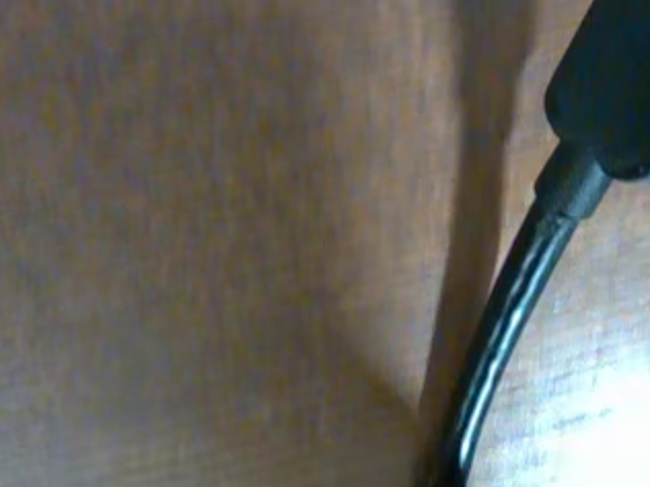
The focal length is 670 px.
The spot at x=352, y=208 is at a depth of 89 mm.
From the viewpoint of this photo, the spot at x=461, y=50 is 85 mm away.
Taking depth into account, the spot at x=262, y=451 and the spot at x=326, y=227 are 33 mm apart.
The direct distance between the spot at x=461, y=50 and the spot at x=352, y=208 works out to 25 mm.
The distance between the lens and the spot at x=326, y=227 is 89 mm.
The distance from the camera to the spot at x=492, y=442 comes out to 92 mm.
The spot at x=599, y=64 appears at a camera distance of 65 mm.
The spot at x=262, y=451 appears at a camera distance of 94 mm.
